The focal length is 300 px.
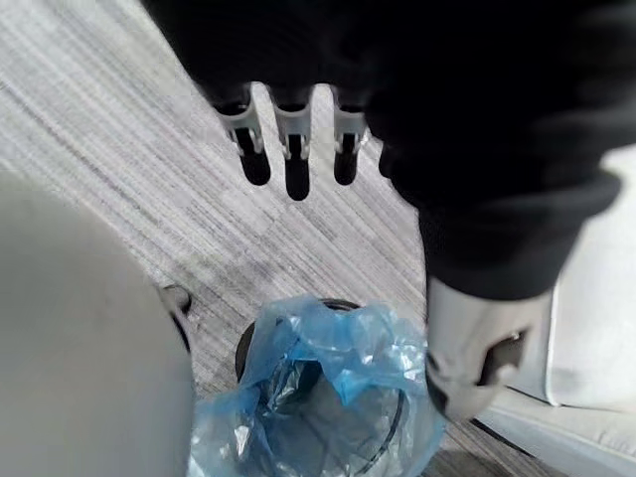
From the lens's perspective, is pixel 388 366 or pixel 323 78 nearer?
pixel 323 78

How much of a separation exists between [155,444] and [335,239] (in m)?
0.516

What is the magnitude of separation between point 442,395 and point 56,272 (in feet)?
0.516

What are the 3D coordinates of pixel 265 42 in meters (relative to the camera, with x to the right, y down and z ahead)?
(-0.011, -0.038, 0.057)

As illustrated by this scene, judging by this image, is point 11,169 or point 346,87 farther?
point 11,169

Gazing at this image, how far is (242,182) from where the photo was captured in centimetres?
58.1

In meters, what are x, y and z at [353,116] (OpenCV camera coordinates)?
(0.012, -0.058, 0.134)

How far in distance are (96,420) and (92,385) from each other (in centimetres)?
1.3

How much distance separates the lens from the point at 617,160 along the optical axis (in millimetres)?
514

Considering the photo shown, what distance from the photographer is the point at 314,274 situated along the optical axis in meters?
0.608

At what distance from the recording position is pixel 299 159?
0.160m

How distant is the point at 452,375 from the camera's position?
0.068m

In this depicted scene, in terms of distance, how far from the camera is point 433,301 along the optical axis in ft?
0.206

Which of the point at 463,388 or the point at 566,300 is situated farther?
the point at 566,300

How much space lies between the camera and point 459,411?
2.92 inches

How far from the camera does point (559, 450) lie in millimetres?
409

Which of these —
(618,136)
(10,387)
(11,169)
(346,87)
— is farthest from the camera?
(11,169)

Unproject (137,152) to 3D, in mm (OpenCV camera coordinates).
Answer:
(-326, -163, 521)

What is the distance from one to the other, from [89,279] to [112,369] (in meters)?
0.043

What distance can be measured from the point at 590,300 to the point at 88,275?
0.560 m

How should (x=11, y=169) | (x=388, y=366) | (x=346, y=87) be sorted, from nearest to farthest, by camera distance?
(x=346, y=87) → (x=388, y=366) → (x=11, y=169)

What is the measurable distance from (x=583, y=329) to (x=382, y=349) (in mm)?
307

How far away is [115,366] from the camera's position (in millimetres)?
130
